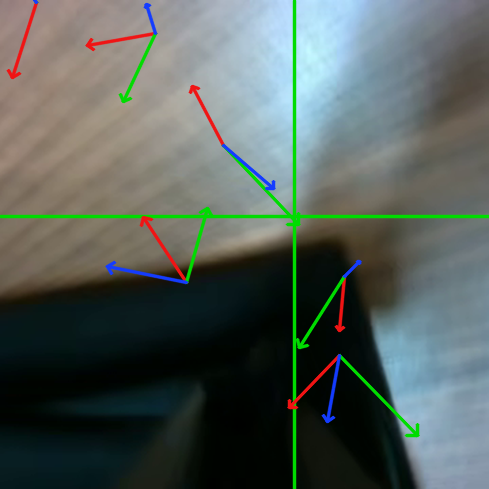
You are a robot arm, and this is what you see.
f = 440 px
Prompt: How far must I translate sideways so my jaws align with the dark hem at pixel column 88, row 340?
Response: 6.2 cm to the left.

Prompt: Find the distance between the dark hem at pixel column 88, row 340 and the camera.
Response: About 17.2 cm.

